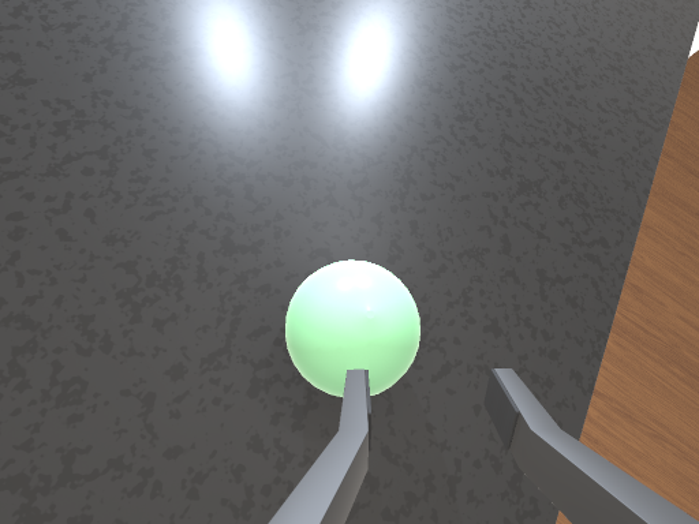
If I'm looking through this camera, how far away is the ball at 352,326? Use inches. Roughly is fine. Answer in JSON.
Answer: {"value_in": 5}
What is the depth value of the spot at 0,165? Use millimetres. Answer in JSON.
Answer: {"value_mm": 183}
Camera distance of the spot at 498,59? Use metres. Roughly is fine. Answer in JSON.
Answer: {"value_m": 0.31}
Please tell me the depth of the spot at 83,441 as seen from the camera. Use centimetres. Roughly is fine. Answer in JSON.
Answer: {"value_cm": 15}
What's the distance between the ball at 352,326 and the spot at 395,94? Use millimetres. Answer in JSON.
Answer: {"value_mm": 221}
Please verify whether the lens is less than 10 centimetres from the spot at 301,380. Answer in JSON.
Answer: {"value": false}
